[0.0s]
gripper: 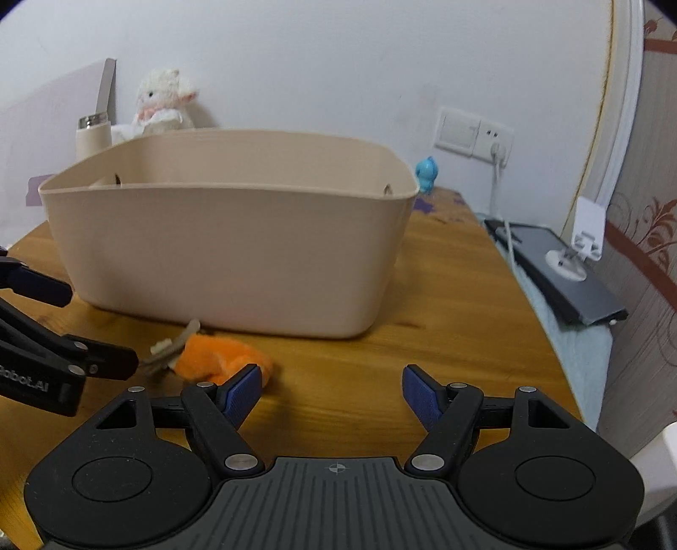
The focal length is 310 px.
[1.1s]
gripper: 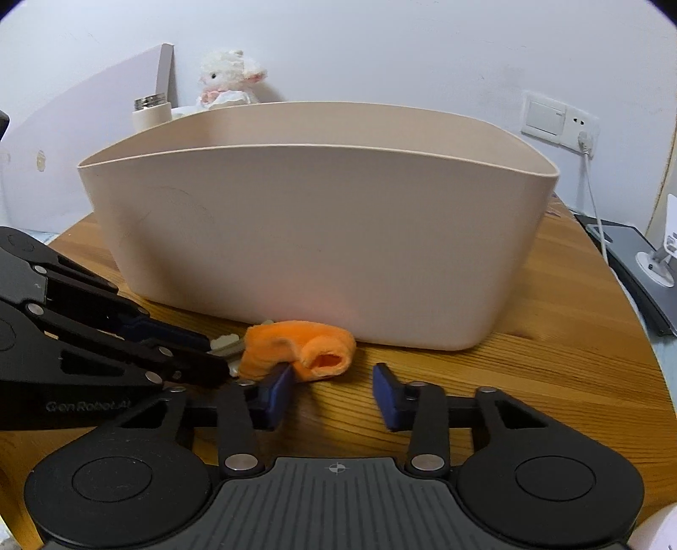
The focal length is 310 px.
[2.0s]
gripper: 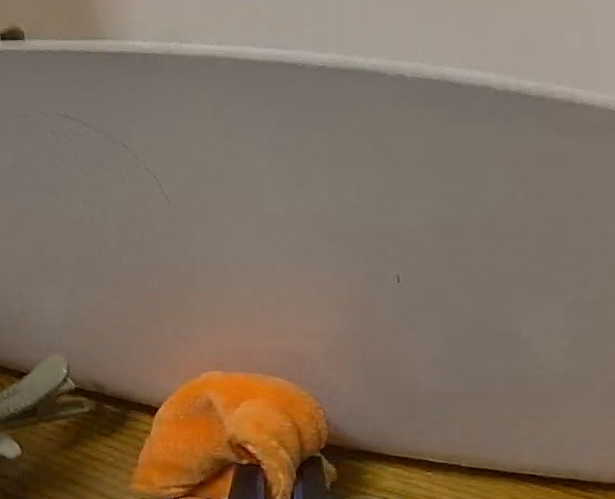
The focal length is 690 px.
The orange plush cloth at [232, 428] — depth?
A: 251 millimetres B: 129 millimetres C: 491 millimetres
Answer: B
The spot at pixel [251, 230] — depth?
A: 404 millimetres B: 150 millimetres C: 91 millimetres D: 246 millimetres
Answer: B
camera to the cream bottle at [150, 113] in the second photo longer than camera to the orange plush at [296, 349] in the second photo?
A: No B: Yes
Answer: B
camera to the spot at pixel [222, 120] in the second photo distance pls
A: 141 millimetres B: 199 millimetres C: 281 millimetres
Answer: C
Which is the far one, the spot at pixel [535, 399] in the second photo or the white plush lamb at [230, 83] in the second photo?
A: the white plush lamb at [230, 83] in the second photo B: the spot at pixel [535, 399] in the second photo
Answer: A
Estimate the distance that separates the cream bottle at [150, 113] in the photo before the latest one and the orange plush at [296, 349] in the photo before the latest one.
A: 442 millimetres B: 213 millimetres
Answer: A
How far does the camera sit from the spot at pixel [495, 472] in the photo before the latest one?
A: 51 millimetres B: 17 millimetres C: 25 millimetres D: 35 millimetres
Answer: A
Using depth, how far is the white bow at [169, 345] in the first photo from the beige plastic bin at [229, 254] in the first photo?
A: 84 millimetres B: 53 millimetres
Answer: A
